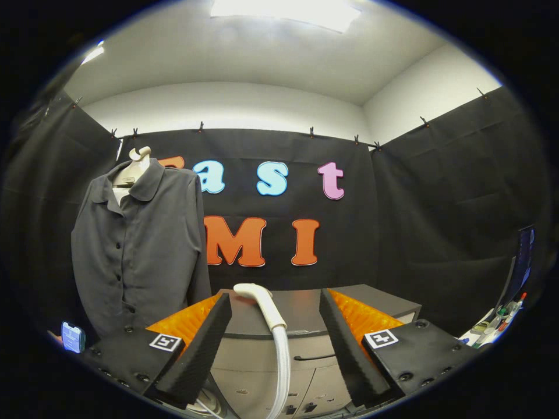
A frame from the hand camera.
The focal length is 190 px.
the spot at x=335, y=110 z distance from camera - 2.14 metres
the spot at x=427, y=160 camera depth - 0.91 metres
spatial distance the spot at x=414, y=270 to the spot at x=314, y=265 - 0.68 metres
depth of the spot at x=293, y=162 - 1.31 metres
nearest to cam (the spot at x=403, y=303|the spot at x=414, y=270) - the spot at x=403, y=303
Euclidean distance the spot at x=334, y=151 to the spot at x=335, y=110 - 1.27 metres
